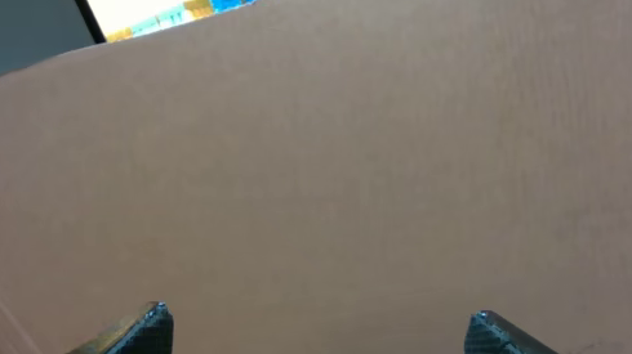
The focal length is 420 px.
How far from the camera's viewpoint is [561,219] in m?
0.461

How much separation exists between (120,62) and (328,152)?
0.749ft

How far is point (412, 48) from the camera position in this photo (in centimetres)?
40.6

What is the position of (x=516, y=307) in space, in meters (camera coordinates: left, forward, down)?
(-0.246, 0.506, 0.160)

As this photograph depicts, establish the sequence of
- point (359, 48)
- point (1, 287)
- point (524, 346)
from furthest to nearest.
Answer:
point (1, 287) > point (359, 48) > point (524, 346)

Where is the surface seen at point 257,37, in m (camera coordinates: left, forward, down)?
(0.056, 0.405, -0.134)

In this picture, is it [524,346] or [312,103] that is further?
[312,103]

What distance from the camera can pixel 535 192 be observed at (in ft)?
1.487

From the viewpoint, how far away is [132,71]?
0.423 m

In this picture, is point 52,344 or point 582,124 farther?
point 52,344

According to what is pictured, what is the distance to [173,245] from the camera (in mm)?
503

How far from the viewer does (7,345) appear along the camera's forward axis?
618 millimetres

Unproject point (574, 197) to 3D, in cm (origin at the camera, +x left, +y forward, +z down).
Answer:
(-28.4, 45.1, 2.3)

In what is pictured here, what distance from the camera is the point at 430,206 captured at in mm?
468

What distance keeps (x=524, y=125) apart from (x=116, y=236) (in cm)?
47.7

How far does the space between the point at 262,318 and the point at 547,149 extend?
39.3cm

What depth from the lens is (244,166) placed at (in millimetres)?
456

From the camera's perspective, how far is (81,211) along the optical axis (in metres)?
0.493

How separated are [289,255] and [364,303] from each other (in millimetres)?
114

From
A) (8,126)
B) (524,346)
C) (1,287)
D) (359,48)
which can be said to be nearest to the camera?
(524,346)

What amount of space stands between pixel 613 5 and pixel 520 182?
189 millimetres

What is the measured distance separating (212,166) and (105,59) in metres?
0.149
